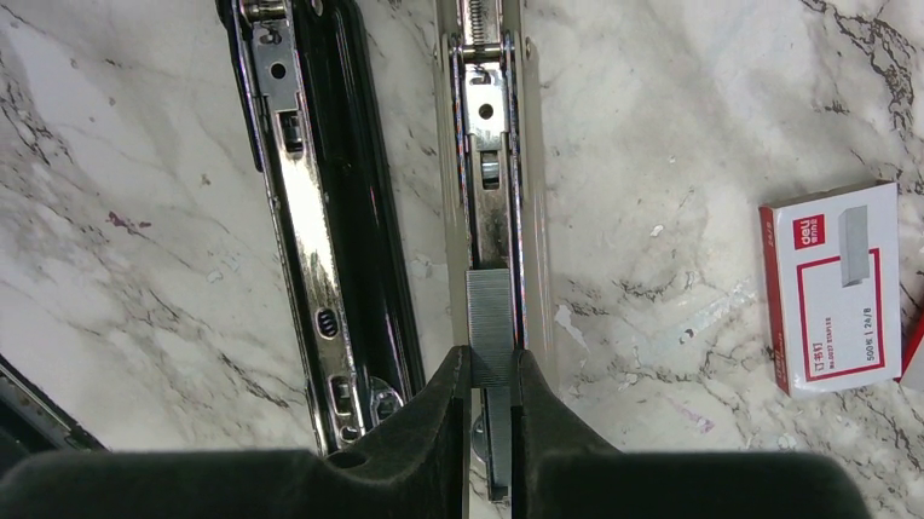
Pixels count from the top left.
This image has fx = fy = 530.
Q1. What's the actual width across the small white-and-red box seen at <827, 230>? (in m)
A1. Roughly 0.040 meters.

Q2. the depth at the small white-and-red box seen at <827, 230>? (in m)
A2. Roughly 0.167 meters.

